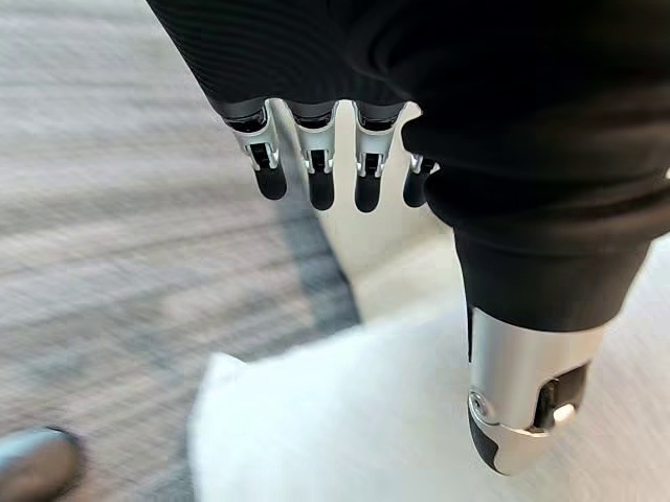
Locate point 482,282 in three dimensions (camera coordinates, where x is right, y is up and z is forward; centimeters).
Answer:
(3.0, -0.3, 6.9)

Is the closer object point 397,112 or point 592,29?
point 592,29

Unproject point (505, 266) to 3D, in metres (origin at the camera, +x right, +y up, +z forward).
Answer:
(0.031, 0.001, 0.062)

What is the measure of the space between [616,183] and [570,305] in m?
0.023

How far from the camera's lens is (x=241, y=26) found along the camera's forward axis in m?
0.065

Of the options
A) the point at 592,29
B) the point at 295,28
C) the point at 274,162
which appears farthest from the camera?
the point at 274,162

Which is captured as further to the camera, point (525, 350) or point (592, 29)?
point (525, 350)

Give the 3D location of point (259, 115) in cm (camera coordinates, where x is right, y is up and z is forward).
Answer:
(-3.3, 6.1, 13.0)

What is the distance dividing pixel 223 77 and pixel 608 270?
0.306ft

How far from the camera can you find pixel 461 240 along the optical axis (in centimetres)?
6.9

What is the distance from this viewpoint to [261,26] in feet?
0.210

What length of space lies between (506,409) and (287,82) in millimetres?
98

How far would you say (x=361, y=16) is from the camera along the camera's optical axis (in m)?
0.053

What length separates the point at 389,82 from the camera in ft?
0.207

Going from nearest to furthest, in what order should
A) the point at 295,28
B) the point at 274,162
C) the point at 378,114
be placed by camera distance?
the point at 295,28 → the point at 378,114 → the point at 274,162

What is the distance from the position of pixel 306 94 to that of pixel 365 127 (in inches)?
2.52

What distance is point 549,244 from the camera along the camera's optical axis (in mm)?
55

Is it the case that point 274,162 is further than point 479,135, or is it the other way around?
point 274,162

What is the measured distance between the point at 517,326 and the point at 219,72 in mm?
90

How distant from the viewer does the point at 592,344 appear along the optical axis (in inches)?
2.64

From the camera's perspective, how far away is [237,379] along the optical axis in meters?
0.306

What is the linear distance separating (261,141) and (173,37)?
0.077 meters

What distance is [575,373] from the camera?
0.071 meters
